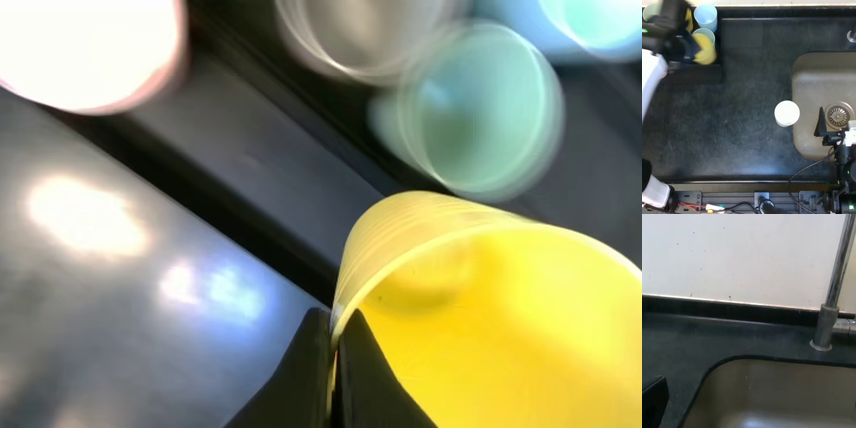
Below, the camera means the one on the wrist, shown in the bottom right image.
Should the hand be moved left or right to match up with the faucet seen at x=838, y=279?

Confirmed: right.

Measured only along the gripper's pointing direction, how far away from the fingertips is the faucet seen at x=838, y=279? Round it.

Estimated 27 cm.

